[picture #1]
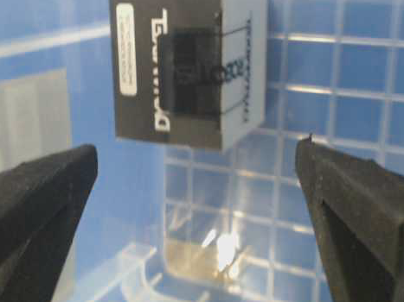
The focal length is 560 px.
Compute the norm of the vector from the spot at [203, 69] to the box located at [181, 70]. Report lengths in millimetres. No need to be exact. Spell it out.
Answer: nine millimetres
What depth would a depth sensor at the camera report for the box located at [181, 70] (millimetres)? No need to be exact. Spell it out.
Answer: two hundred nine millimetres
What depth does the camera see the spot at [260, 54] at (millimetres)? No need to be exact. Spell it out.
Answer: two hundred thirty-four millimetres
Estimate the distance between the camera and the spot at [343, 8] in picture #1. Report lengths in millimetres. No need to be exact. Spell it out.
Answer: two hundred twenty-six millimetres
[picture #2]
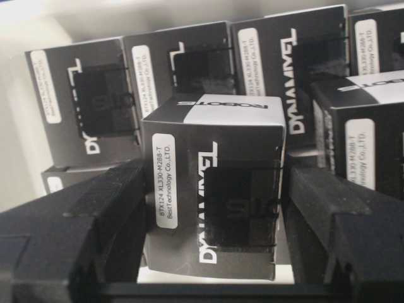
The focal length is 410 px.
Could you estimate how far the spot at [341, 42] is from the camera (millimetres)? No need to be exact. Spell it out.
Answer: one hundred seventy-one millimetres
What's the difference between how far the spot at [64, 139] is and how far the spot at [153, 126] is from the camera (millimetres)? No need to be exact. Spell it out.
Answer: sixty-three millimetres
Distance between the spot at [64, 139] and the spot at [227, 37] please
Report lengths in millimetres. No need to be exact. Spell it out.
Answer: ninety-one millimetres
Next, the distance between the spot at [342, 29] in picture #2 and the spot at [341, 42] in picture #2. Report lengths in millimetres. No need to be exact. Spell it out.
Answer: five millimetres
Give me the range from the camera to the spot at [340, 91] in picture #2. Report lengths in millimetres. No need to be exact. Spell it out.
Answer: one hundred forty-nine millimetres
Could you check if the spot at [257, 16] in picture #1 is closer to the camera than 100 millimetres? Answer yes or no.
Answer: no
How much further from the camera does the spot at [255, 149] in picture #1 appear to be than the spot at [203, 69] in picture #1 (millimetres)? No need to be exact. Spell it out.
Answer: fifty-three millimetres
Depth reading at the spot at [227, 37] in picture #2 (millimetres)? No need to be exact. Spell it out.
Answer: one hundred seventy-six millimetres
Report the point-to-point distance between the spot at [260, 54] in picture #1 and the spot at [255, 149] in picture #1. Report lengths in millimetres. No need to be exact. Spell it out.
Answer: forty-six millimetres
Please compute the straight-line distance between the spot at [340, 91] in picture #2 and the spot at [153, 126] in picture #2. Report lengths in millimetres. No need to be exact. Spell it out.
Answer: sixty-nine millimetres
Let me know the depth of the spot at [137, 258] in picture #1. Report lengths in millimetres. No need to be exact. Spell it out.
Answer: two hundred eighty-three millimetres
